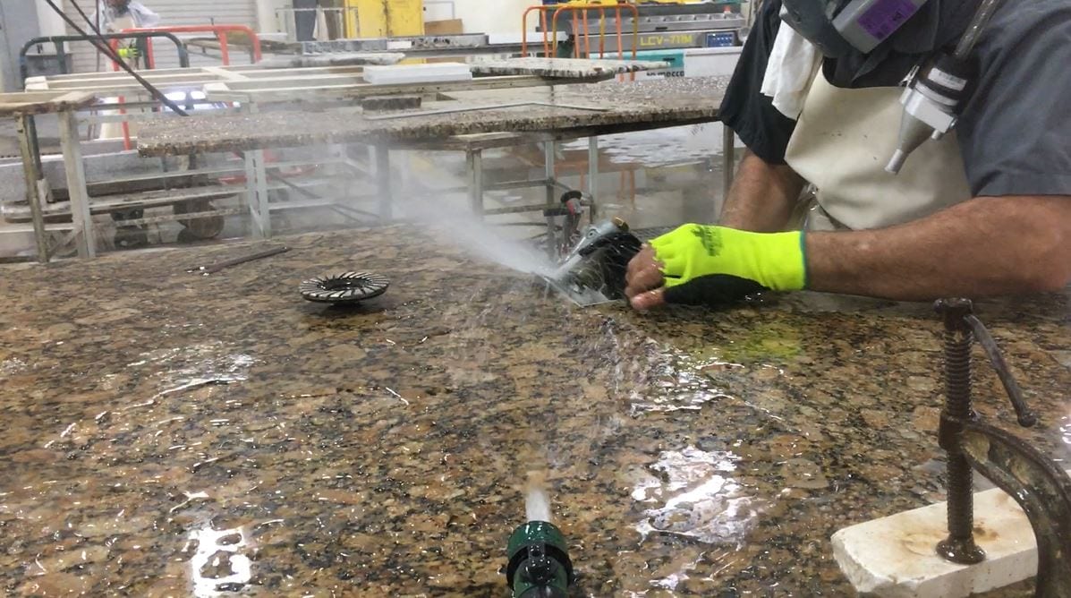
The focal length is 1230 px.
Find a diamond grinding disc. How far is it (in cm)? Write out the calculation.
Pixel: (345, 287)
Endpoints: (301, 292), (390, 283)
Size in pixels = √((390 - 301)² + (292 - 283)²) = 89 px
Real size ≈ 10.6 cm
Depth = focal length × real size / size in pixels = 1230 × 10.6 / 89 = 146.5 cm
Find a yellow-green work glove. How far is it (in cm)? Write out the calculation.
Pixel: (728, 264)
Endpoints: (662, 265), (805, 261)
Size in pixels = √((805 - 662)² + (265 - 261)²) = 143 px
Real size ≈ 17.1 cm
Depth = focal length × real size / size in pixels = 1230 × 17.1 / 143 = 147.1 cm
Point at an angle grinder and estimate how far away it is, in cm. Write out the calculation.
Pixel: (597, 264)
Endpoints: (568, 296), (629, 229)
Size in pixels = √((629 - 568)² + (296 - 229)²) = 91 px
Real size ≈ 11.4 cm
Depth = focal length × real size / size in pixels = 1230 × 11.4 / 91 = 154.1 cm
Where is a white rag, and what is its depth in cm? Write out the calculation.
Pixel: (790, 71)
Endpoints: (783, 9), (786, 115)
Size in pixels = √((786 - 783)² + (115 - 9)²) = 106 px
Real size ≈ 14.9 cm
Depth = focal length × real size / size in pixels = 1230 × 14.9 / 106 = 172.9 cm
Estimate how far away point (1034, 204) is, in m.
1.392
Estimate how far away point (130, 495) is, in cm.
108.6
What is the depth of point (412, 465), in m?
1.120
